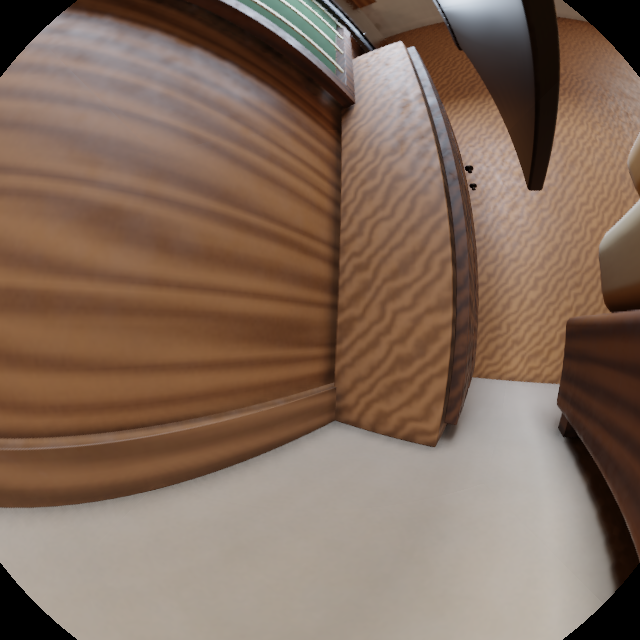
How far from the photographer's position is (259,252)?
40.5cm

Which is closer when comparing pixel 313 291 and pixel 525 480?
pixel 525 480

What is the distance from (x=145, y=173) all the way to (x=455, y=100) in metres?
1.741

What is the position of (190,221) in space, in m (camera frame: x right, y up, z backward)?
(-0.190, 0.145, -0.300)

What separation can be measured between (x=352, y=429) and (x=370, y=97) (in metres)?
0.905

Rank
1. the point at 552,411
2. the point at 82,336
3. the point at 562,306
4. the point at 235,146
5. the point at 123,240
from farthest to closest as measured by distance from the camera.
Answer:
1. the point at 562,306
2. the point at 552,411
3. the point at 235,146
4. the point at 123,240
5. the point at 82,336

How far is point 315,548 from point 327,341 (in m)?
0.437

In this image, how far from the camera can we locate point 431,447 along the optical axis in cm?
40.5

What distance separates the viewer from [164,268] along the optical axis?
0.911 ft

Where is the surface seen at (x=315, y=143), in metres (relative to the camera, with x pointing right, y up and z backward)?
(-0.011, 0.449, -0.502)

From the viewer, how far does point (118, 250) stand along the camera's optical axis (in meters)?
0.223

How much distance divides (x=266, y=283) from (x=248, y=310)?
6.1 centimetres

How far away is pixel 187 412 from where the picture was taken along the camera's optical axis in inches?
12.08

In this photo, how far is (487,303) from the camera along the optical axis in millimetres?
931

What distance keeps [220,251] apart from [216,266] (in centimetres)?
2.5

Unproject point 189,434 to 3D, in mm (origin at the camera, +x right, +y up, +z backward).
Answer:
(-183, -161, -279)

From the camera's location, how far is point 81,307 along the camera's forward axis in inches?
7.45

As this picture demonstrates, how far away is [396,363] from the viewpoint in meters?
0.464

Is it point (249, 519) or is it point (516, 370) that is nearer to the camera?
point (249, 519)

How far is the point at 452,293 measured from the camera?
15.65 inches

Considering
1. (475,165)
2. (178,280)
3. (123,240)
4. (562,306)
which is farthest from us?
(475,165)

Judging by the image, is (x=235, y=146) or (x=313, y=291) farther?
(x=313, y=291)

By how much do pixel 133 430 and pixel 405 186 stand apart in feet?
2.144
